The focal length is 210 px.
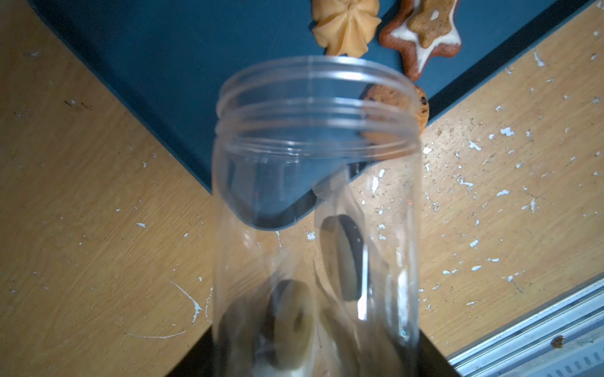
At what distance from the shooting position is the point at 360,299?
77 mm

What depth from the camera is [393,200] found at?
0.182 meters

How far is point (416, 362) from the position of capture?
61 mm

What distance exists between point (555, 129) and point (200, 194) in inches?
11.32

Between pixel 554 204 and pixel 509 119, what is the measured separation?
96 millimetres

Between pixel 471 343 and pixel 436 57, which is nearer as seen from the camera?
pixel 436 57

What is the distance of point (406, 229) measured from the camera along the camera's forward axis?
19.3cm

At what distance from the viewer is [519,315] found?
24.3 cm

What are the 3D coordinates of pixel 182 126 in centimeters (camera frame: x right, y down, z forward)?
(-9.1, -4.3, 15.1)

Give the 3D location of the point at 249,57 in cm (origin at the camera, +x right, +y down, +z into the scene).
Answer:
(-3.9, -8.1, 13.7)

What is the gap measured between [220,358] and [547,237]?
0.963 ft

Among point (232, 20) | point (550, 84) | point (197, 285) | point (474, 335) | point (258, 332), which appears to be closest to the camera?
point (258, 332)

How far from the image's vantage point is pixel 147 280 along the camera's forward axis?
204 mm

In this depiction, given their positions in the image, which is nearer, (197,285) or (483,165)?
(483,165)

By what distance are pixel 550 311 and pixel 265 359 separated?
1.139 feet

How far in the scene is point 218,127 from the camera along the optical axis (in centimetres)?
15.1

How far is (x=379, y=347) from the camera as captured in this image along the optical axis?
6.6 cm

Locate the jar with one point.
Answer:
(317, 131)
